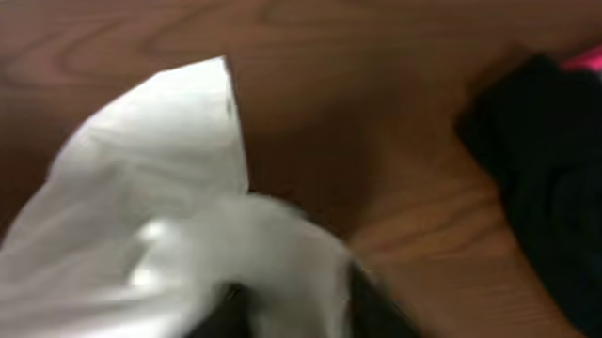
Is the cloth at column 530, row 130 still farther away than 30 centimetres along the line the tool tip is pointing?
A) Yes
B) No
B)
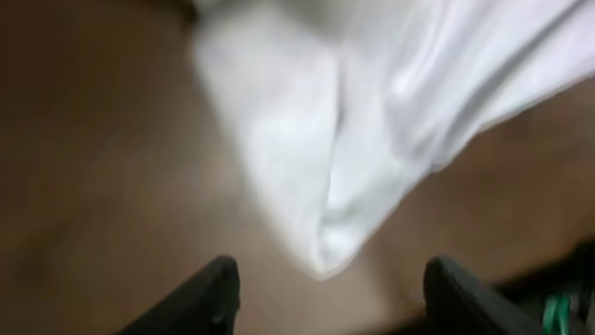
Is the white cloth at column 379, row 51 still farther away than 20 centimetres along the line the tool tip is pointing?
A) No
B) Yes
A)
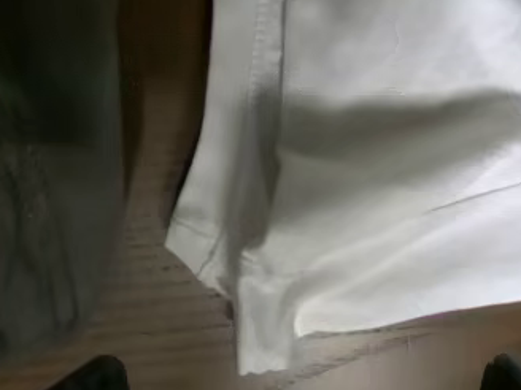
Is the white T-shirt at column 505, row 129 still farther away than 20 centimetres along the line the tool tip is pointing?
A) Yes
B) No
B)
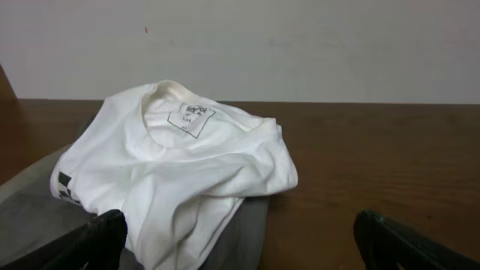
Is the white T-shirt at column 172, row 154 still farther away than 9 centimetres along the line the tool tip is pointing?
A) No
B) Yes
B)
